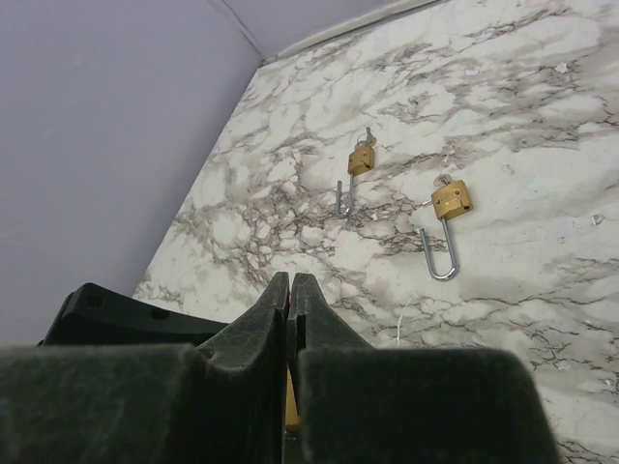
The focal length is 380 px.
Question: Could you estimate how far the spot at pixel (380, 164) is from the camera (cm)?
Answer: About 41.4 centimetres.

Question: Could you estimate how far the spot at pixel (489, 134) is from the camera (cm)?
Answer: About 33.9 centimetres.

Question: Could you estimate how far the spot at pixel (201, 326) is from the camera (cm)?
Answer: About 20.2 centimetres.

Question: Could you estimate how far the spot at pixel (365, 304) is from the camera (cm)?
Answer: About 34.4 centimetres.

